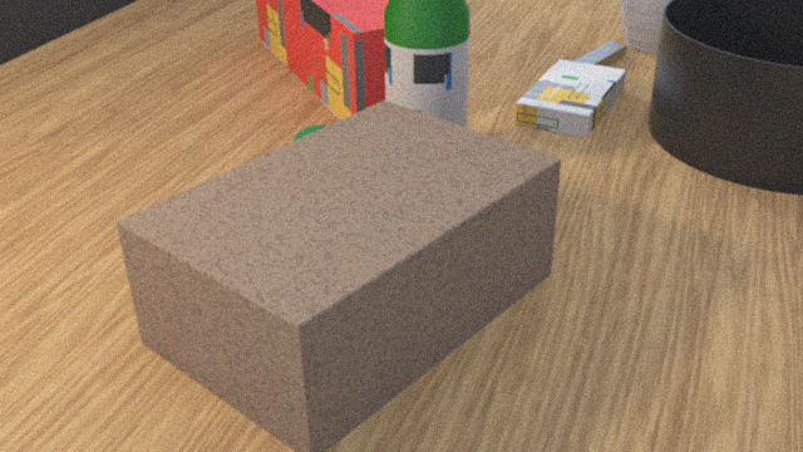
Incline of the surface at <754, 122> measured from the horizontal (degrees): 90°
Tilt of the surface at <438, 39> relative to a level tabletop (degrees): 90°
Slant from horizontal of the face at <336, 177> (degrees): 0°
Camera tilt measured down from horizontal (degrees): 31°
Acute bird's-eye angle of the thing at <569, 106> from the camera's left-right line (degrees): 63°
